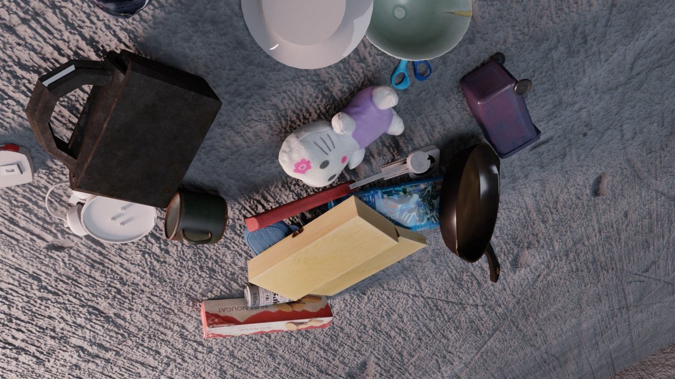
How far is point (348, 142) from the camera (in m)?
0.73
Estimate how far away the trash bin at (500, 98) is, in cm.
85.2
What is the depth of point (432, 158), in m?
0.92
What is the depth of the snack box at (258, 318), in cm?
102.5
